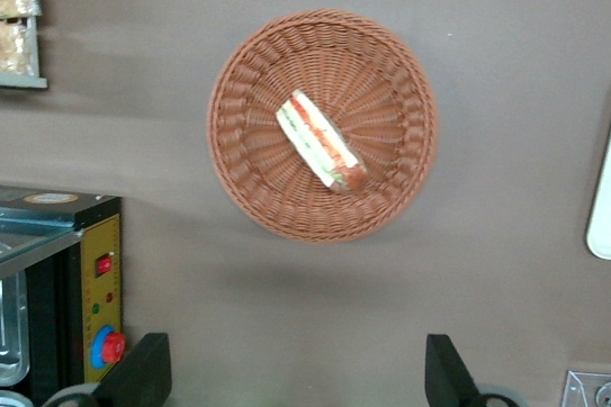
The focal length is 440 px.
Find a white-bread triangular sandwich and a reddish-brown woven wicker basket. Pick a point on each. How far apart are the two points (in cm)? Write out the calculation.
White-bread triangular sandwich: pixel (321, 139), depth ≈ 51.9 cm
Reddish-brown woven wicker basket: pixel (241, 168), depth ≈ 59.5 cm
Offset in the image plane ≈ 11.4 cm
Depth offset = 59.5 - 51.9 = 7.6 cm
Total distance = sqrt(offset in the image plane^2 + depth offset^2) = sqrt(11.4^2 + 7.6^2) = 13.7 cm
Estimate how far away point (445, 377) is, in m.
0.120
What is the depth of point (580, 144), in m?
0.605
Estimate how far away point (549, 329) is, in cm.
66.2
